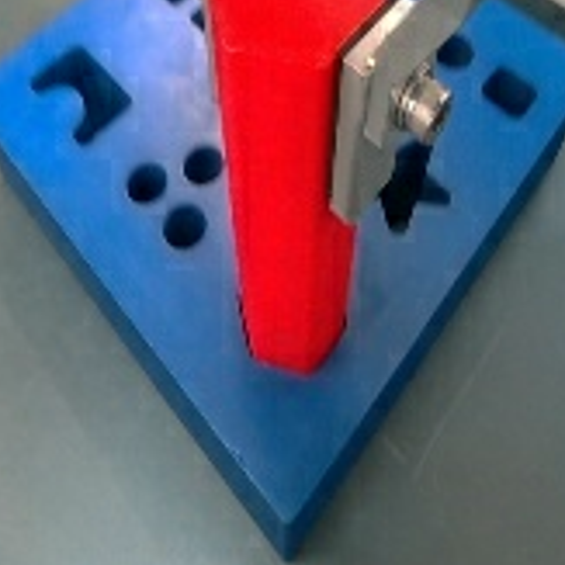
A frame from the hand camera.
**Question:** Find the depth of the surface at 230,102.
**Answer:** Roughly 126 mm from the viewpoint.

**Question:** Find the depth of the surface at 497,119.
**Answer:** Roughly 255 mm from the viewpoint.

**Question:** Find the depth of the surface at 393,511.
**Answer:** Roughly 234 mm from the viewpoint.

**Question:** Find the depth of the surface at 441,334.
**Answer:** Roughly 266 mm from the viewpoint.

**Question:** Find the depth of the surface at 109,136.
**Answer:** Roughly 252 mm from the viewpoint.

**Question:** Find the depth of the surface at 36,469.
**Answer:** Roughly 241 mm from the viewpoint.

